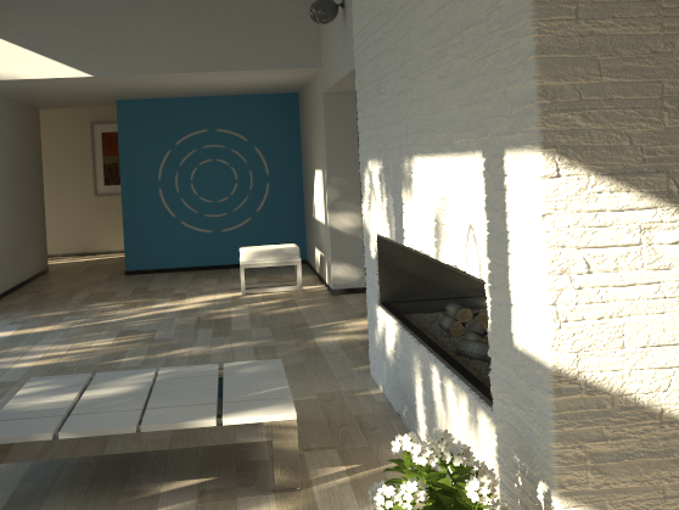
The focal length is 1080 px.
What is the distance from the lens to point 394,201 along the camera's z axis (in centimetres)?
518

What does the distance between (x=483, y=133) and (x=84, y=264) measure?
13.0 metres

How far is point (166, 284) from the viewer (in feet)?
40.5

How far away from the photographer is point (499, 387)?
3294 millimetres

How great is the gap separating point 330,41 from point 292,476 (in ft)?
18.7

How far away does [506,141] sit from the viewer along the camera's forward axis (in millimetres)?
3021

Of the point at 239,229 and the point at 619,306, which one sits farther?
the point at 239,229

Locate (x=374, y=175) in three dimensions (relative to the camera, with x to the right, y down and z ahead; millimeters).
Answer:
(188, -428, 5805)

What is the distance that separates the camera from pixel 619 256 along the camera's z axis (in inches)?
109

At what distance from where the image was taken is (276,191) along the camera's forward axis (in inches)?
543

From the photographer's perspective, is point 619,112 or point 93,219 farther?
point 93,219

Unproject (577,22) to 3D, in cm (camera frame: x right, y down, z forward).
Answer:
(61, -59, 271)

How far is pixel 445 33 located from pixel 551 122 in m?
1.12

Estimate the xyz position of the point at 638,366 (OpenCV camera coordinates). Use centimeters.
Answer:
(77, 29, 279)

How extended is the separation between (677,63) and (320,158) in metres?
8.35

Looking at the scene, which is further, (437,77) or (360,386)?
(360,386)

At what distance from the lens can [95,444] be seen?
13.9 feet

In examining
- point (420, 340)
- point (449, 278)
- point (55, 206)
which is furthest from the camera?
point (55, 206)

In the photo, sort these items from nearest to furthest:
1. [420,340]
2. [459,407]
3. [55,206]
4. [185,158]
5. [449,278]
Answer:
[459,407] < [420,340] < [449,278] < [185,158] < [55,206]

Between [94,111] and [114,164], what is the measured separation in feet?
2.99

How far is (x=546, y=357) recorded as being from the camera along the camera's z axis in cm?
278

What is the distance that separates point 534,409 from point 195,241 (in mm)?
11085

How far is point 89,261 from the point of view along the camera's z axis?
53.4 feet
